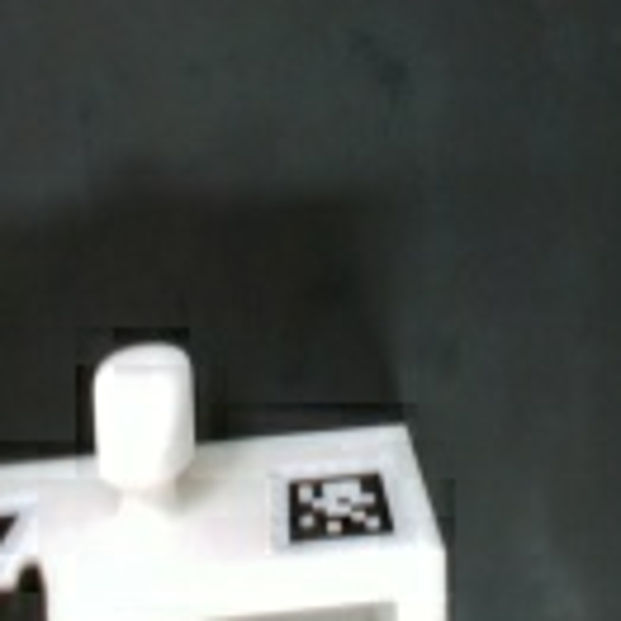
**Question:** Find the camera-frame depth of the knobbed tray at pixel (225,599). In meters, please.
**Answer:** 0.136 m

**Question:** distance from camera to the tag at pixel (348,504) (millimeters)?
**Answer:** 149 mm

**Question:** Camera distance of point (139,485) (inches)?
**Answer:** 5.7 in

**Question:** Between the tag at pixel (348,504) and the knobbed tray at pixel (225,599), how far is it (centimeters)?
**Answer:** 2.7 cm

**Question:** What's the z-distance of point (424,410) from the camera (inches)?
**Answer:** 6.9 in

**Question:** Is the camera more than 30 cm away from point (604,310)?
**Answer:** no

